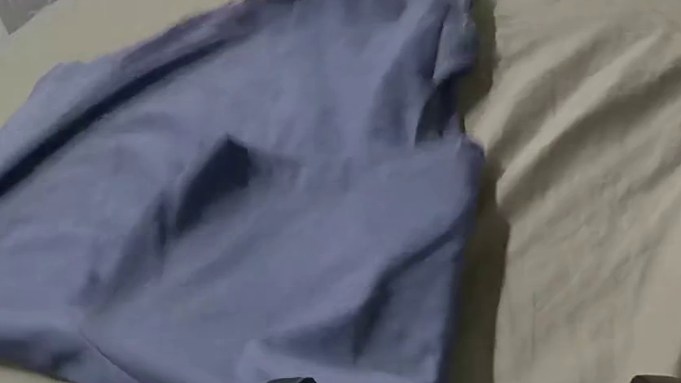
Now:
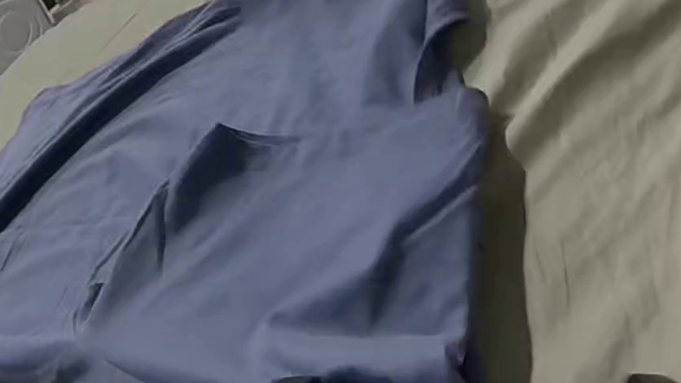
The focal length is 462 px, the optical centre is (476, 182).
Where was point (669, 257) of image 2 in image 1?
[630, 327]
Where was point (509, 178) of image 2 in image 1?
[493, 234]
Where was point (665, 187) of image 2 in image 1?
[637, 259]
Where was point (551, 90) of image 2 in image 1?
[545, 150]
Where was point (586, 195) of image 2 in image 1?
[562, 259]
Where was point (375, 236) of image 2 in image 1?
[362, 275]
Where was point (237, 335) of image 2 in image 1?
[225, 347]
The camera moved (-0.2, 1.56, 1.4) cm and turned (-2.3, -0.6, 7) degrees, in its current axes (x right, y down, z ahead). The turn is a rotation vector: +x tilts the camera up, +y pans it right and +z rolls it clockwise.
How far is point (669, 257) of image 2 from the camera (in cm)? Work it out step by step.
Match in image 1: (630, 327)
Lens distortion: too large to triangulate
Depth by eye ≈ 16.2 cm
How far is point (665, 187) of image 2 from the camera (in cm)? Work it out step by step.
Match in image 1: (637, 259)
Lens distortion: too large to triangulate
Depth by eye ≈ 18.6 cm
